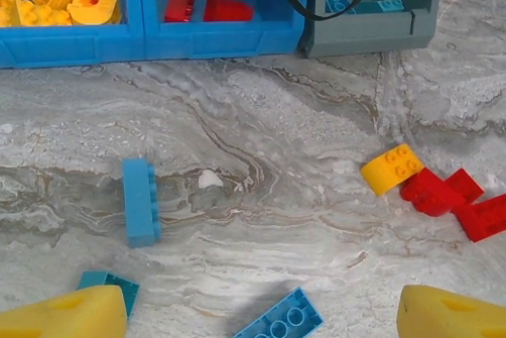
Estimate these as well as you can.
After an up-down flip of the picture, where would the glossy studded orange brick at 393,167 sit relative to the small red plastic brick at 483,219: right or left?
left
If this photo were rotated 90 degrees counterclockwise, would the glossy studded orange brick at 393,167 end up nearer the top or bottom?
top
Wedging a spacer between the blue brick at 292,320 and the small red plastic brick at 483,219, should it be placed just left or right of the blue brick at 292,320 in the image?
right
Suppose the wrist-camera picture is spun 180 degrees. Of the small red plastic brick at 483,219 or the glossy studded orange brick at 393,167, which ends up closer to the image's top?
the small red plastic brick
